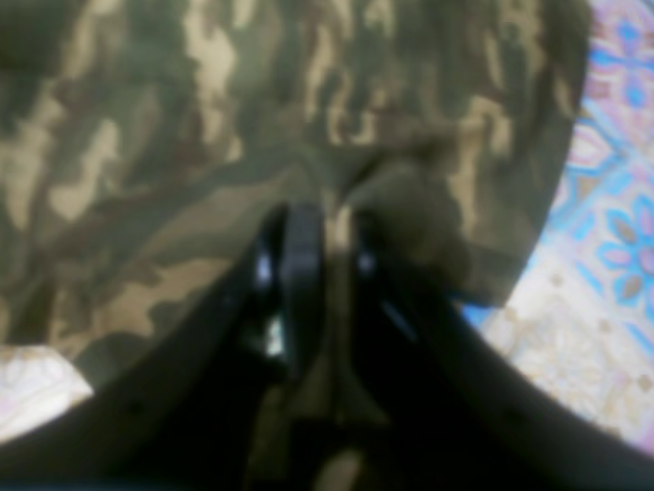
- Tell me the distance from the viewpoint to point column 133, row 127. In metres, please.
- 0.202 m
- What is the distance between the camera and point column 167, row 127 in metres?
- 0.204 m
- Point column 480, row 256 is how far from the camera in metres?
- 0.219 m
